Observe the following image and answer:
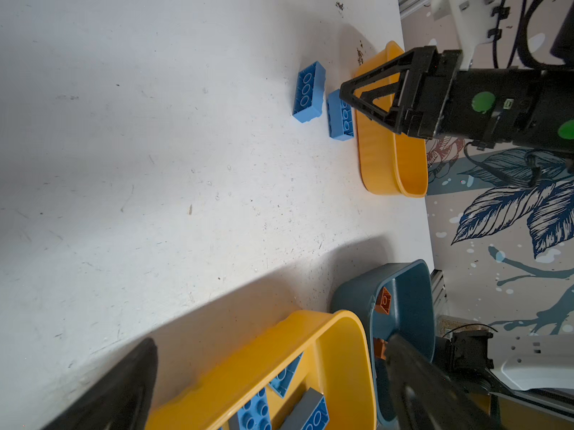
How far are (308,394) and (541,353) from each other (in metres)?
0.35

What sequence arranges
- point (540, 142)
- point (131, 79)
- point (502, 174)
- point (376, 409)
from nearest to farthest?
1. point (131, 79)
2. point (540, 142)
3. point (376, 409)
4. point (502, 174)

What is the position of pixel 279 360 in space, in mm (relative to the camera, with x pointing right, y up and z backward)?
(-7, -104, -187)

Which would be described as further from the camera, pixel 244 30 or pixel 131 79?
pixel 244 30

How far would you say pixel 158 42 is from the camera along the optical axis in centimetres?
19.2

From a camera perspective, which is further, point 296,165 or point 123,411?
point 296,165

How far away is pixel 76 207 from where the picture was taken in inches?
5.86

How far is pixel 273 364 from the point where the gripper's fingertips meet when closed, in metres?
0.11

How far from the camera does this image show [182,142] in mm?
202

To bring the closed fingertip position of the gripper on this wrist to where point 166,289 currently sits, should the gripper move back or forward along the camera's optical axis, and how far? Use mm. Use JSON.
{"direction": "forward", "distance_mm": 92}

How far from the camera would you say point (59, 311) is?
14.1cm

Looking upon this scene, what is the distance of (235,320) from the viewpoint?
0.23 m

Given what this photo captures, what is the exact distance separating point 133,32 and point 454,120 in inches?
11.07

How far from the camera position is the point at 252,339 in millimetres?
244

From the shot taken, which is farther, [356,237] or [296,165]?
[356,237]

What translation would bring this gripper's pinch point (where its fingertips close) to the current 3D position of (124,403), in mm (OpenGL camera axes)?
(-43, -5, 23)

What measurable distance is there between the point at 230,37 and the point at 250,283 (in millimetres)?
238

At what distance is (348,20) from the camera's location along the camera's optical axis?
440mm

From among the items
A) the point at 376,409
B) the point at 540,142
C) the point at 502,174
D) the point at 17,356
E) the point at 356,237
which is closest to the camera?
the point at 17,356

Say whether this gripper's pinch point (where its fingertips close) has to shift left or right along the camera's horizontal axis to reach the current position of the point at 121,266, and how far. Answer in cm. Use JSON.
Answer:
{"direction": "left", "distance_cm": 11.1}

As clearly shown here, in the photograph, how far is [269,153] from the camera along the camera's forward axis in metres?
0.28

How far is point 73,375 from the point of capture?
144 millimetres

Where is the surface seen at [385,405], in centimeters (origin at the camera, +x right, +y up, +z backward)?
(12.8, -23.4, -33.3)

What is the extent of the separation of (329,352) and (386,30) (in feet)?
2.12

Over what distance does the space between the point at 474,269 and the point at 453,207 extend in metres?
0.17

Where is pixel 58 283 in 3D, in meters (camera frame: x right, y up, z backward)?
(-0.141, -0.040, -0.140)

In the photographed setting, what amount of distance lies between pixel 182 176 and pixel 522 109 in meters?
0.28
